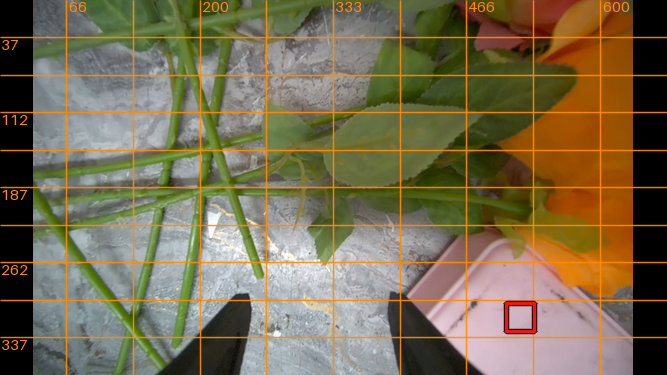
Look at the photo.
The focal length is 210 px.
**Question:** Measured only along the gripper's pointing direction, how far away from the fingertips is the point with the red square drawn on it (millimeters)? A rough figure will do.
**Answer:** Roughly 18 mm

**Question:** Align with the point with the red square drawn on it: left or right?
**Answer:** Right

